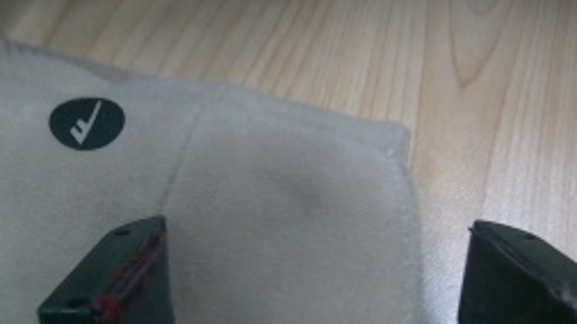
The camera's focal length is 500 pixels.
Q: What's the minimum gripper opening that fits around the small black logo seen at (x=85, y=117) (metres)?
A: I'd put it at 0.014 metres.
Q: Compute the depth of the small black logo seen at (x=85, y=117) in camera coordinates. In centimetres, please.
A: About 10.4 centimetres.
